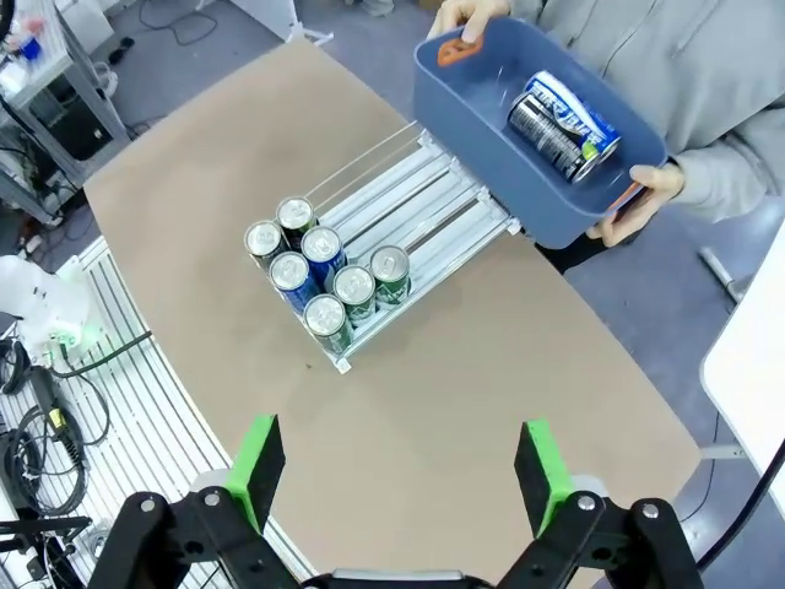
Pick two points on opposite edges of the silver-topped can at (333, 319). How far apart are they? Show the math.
Real span ≈ 5.0 cm
Endpoints: (315, 337), (345, 310)
Span in the image = √((345 − 315)² + (337 − 310)²) = 40 px
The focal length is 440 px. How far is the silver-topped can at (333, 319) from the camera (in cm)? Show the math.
Distance from the camera = focal length × real span ÷ span in the image = 440 × 5.0 ÷ 40 = 55.0 cm
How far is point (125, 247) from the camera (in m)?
0.722
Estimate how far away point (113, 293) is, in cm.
83.7
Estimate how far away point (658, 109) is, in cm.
45.2
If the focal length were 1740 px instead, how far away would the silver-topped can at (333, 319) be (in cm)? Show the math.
Distance from the camera = focal length × real span ÷ span in the image = 1740 × 5.0 ÷ 40 = 217.5 cm
